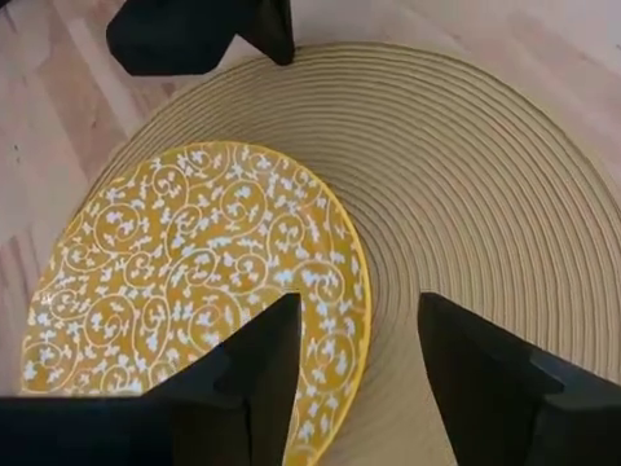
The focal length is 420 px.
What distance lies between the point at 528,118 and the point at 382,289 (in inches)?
5.25

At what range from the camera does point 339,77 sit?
29.1 centimetres

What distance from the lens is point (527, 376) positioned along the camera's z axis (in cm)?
6.2

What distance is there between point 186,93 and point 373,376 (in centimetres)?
24.9

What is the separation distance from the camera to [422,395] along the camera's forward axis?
0.680 feet

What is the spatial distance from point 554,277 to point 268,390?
0.636ft

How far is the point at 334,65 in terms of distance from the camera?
0.971 feet

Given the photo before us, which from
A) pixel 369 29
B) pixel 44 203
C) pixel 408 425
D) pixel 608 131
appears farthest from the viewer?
pixel 44 203

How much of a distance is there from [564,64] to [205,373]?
279mm

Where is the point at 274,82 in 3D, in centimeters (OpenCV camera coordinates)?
(-2.6, -11.0, 30.6)

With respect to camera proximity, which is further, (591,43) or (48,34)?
(48,34)

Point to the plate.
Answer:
(194,280)

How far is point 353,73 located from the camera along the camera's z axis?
0.288 meters

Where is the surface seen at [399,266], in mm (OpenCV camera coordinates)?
(50, 19, 234)

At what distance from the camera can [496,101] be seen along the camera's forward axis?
252 mm

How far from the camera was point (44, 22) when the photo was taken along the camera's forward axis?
1.374ft

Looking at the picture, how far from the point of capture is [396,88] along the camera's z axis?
27.5 cm

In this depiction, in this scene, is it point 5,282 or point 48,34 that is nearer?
point 5,282
